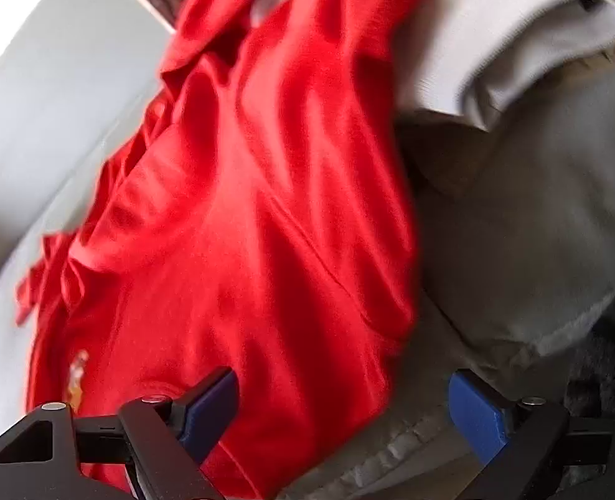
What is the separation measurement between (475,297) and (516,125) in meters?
0.07

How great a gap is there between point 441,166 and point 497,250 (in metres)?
0.04

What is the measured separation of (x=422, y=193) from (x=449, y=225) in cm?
1.9

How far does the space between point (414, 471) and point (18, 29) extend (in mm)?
853

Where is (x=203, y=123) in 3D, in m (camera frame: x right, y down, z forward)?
(-0.063, -0.076, 0.267)

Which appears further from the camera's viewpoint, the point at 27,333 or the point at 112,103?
the point at 112,103

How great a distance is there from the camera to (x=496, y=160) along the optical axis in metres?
0.18

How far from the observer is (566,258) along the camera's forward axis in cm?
16.2

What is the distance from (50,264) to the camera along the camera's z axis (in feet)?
1.67

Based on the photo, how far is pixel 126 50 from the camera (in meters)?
0.64

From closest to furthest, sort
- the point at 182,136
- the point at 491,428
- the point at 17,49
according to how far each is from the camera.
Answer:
the point at 491,428, the point at 182,136, the point at 17,49

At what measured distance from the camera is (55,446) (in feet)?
0.23

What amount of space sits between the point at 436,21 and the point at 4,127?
2.761 feet

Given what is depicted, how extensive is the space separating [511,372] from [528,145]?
0.300 feet

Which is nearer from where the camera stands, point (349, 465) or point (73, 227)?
point (349, 465)

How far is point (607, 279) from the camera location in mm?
152

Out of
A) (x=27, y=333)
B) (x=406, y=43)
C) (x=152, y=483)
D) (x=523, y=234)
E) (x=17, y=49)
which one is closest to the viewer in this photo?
(x=152, y=483)

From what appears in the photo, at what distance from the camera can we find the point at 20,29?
620 millimetres

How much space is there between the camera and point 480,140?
6.88 inches

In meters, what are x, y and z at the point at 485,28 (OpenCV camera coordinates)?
(0.052, -0.068, 0.123)

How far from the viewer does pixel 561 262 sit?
0.16 m

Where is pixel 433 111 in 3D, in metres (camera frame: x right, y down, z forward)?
(0.042, -0.047, 0.148)

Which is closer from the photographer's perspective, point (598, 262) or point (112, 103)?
point (598, 262)
